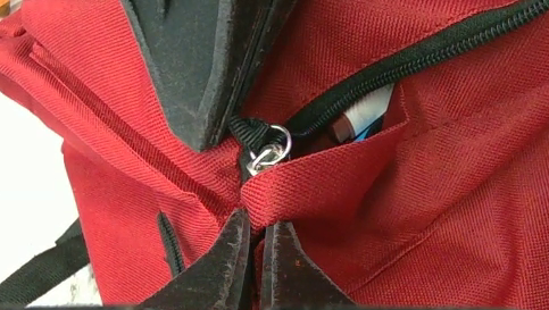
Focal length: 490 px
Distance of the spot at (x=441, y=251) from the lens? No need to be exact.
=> ~18 cm
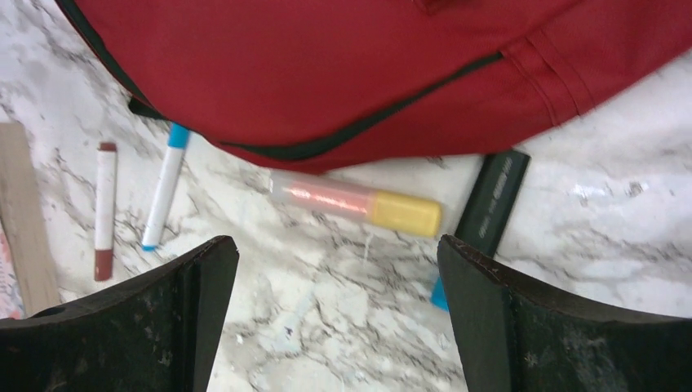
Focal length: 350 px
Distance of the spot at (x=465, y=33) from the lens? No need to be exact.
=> ~18 cm
